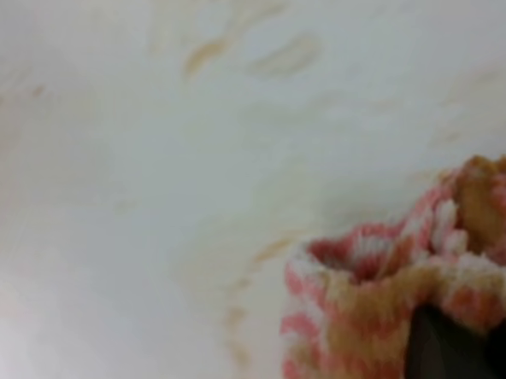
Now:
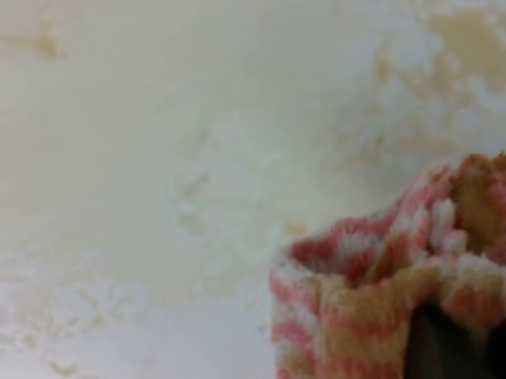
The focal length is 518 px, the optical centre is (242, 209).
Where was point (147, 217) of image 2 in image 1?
out of view
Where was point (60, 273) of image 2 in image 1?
out of view
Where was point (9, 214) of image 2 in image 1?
out of view
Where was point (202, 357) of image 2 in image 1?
out of view
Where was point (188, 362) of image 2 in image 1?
out of view
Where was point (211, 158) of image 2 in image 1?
out of view
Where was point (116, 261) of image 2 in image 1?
out of view
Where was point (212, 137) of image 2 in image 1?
out of view
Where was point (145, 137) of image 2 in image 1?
out of view
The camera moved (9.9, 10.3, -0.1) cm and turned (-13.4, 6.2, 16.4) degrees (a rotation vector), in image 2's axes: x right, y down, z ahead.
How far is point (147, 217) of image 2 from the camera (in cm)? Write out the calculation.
Match in image 1: out of view, so can't triangulate
Estimated depth ~ 23.4 cm
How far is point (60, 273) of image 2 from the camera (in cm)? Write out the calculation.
Match in image 1: out of view, so can't triangulate
Estimated depth ~ 23.8 cm
